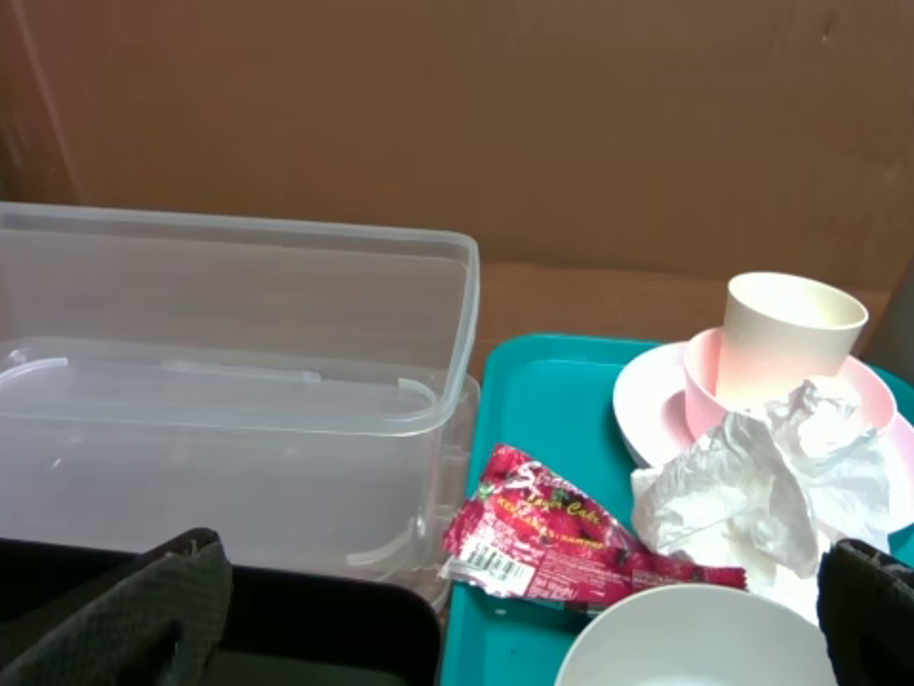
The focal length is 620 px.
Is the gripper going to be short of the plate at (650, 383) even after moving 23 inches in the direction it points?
no

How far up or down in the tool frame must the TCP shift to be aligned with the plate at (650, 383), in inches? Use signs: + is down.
+5.2

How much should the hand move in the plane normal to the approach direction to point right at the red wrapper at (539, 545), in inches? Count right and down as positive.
+0.2, +5.3

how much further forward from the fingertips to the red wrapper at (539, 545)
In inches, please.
5.6

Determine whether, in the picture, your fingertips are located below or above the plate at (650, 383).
below

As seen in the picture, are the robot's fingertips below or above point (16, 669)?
above

